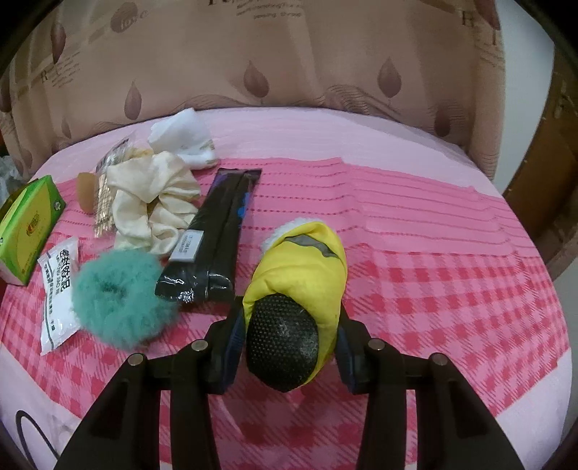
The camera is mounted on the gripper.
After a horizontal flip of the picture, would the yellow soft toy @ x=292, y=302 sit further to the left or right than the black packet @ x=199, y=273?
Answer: left
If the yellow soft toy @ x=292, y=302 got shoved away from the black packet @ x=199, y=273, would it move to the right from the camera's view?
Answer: yes
